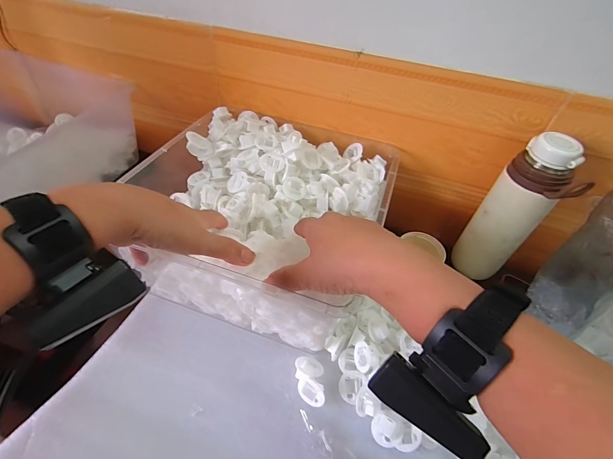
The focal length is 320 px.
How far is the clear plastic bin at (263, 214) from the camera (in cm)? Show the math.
Opposite edges: (141, 164), (383, 223)
Real size ≈ 34.1 cm
Size in pixels = √((383 − 141)² + (223 − 164)²) = 249 px
Depth = focal length × real size ÷ size in pixels = 320 × 34.1 ÷ 249 = 43.8 cm
